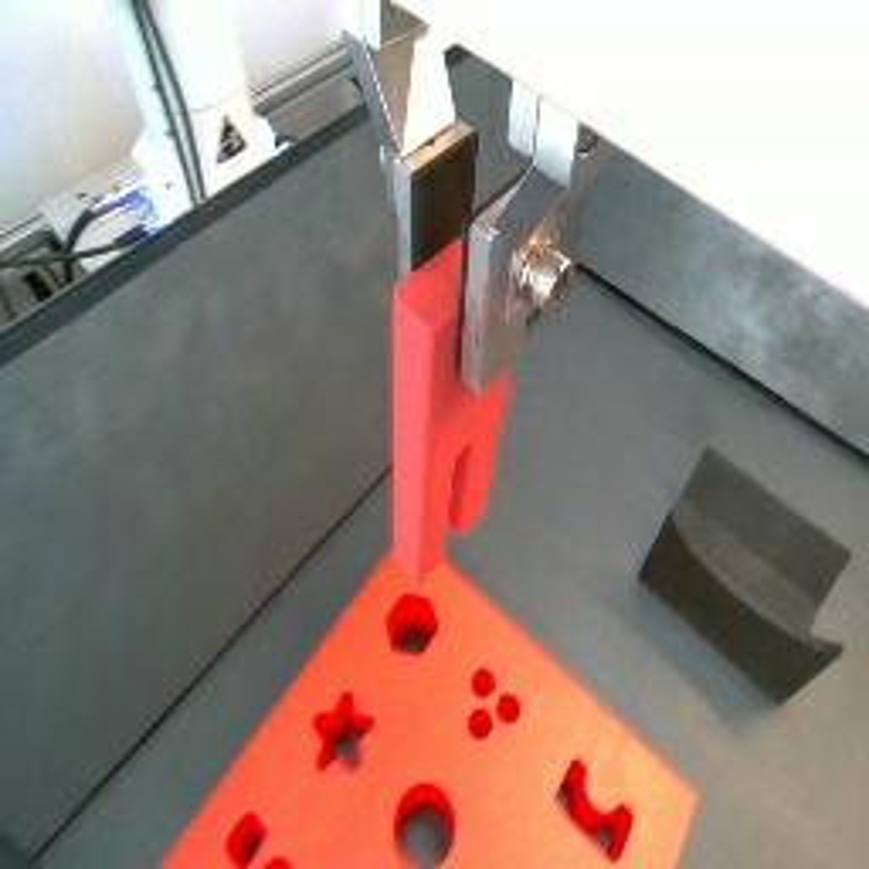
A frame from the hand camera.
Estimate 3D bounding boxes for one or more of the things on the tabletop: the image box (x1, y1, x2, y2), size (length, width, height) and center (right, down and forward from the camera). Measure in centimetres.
1. black curved block: [642, 448, 849, 699]; [11.9, 10.9, 6.5]; [24.5, 7.3, 41.7] cm

